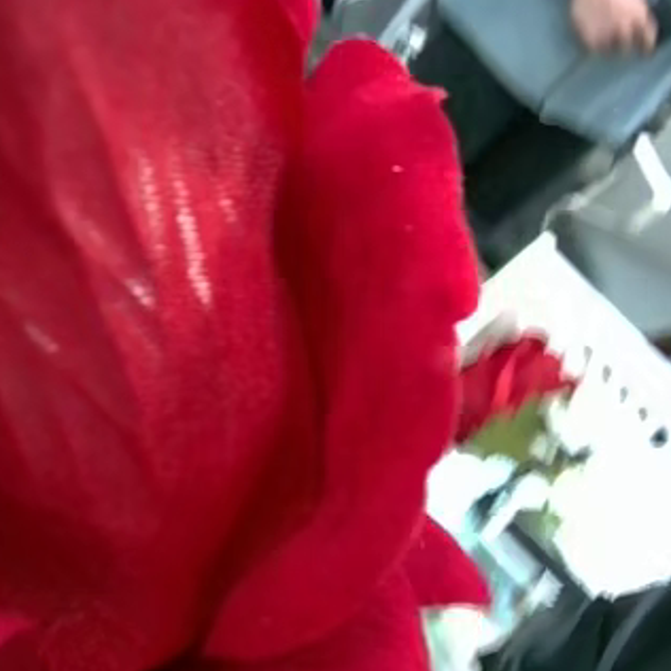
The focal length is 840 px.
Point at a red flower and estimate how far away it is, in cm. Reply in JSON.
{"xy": [506, 379], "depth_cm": 66.2}
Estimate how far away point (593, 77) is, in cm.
111.3
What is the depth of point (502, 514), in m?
0.635
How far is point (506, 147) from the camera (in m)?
1.261
